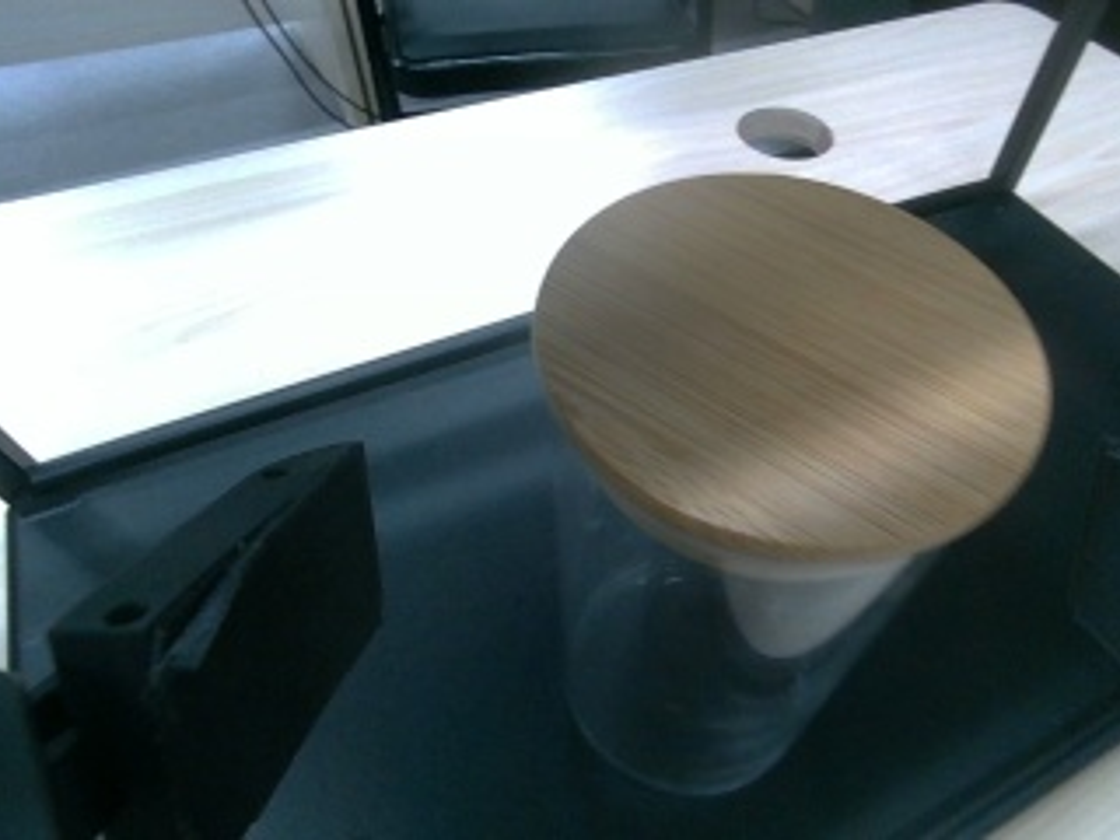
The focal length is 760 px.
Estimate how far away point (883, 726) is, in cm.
19.6
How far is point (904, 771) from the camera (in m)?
0.19
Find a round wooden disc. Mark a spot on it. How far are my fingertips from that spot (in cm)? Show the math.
Where the fingertips would meet: pixel (716, 470), depth: about 11.4 cm
Round wooden disc: pixel (792, 365), depth: about 9.6 cm
Ahead = object depth - fingertip depth = 9.6 - 11.4 = -1.8 cm
Right of the fingertips: about 0.8 cm
Down from the fingertips: about -1.4 cm
Total distance = sqrt(ahead^2 + right^2 + down^2) = sqrt((-1.8)^2 + 0.8^2 + (-1.4)^2) = 2.4 cm
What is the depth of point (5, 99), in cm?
151.6
